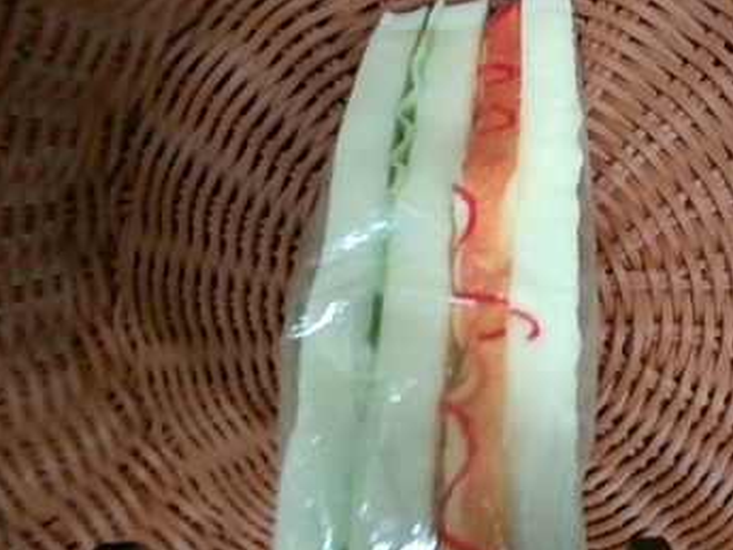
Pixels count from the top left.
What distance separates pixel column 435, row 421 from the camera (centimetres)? around 13.7 centimetres
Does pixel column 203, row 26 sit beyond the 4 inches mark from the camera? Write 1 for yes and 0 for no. 1
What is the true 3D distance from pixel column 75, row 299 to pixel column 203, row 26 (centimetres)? around 8.4 centimetres
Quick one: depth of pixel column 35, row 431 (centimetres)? around 23.8 centimetres
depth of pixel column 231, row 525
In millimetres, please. around 258 millimetres
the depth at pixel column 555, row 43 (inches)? around 6.9 inches
